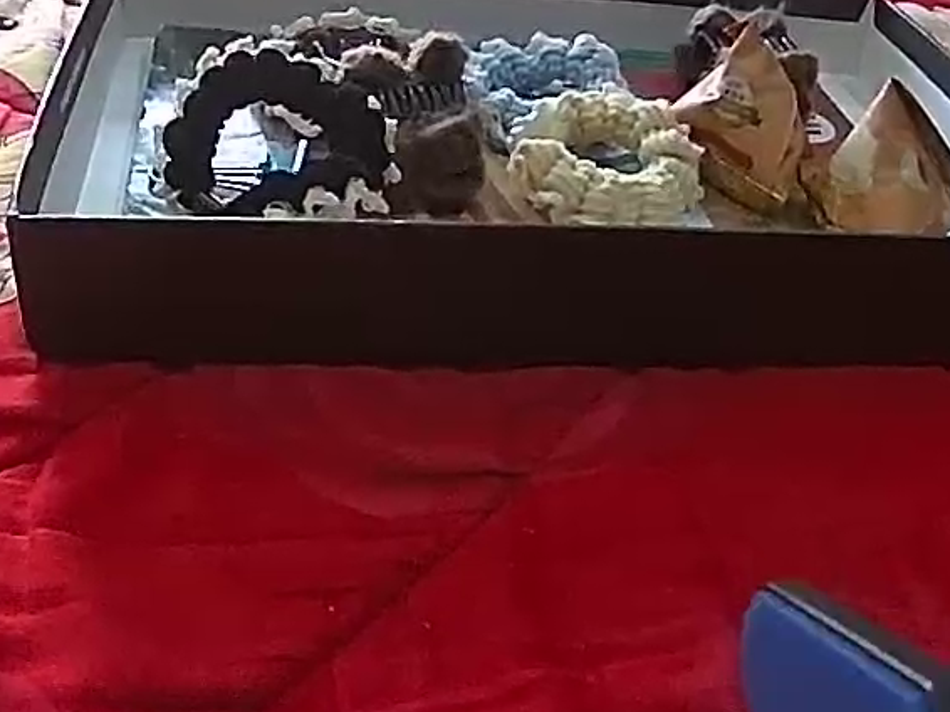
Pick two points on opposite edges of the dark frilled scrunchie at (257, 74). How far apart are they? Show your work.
Physical span: about 6.4 cm
Edges: (165, 128), (390, 128)
Span in the image = 390 - 165 = 225 px
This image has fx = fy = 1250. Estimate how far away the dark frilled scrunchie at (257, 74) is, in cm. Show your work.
Depth = focal length * physical span / span in the image = 1250 * 6.4 / 225 = 35.6 cm
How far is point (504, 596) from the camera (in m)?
0.25
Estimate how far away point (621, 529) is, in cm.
27.0
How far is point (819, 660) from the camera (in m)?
0.12
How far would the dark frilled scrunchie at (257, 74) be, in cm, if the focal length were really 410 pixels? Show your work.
Depth = focal length * physical span / span in the image = 410 * 6.4 / 225 = 11.7 cm
